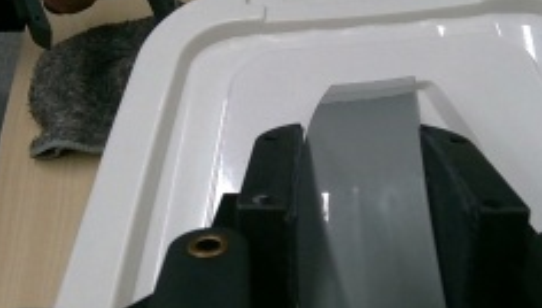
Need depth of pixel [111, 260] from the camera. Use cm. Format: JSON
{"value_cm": 11.2}
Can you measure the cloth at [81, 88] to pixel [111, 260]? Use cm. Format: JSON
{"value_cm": 34.3}
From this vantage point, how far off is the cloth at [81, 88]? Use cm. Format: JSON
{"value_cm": 42.3}
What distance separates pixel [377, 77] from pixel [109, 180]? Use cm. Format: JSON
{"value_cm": 8.7}
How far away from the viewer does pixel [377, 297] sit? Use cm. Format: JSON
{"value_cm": 7.4}
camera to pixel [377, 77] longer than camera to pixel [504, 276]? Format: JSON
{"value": true}
